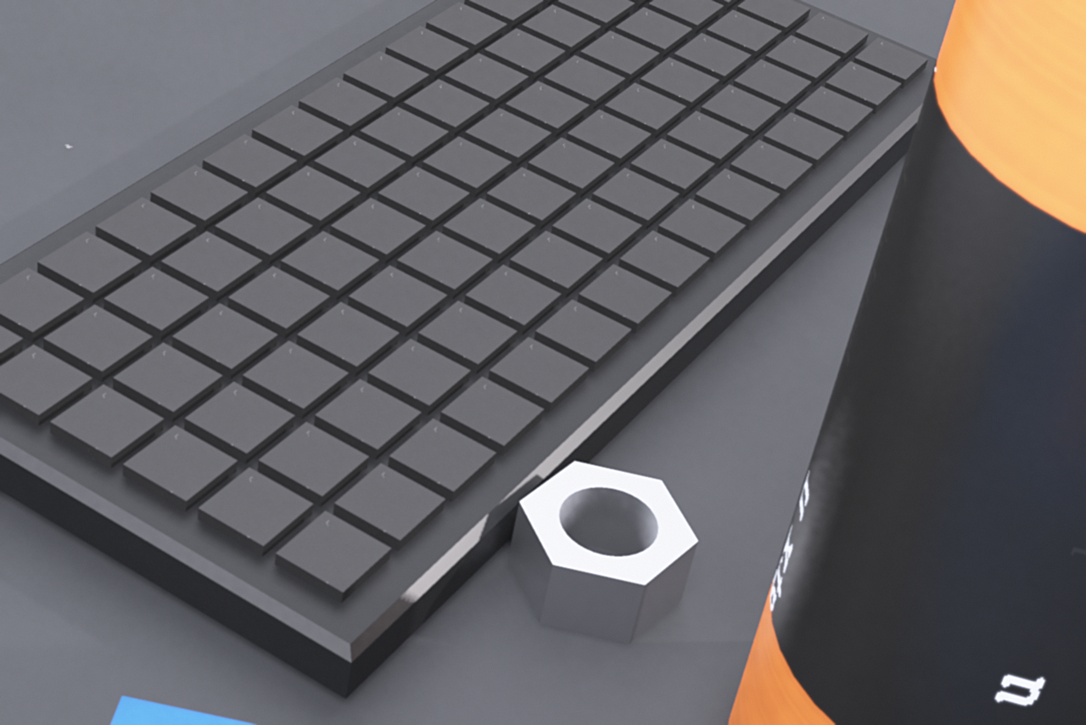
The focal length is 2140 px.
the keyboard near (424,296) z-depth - 0.483 m.
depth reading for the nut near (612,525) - 0.448 m.
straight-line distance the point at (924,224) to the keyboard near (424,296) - 0.182 m.
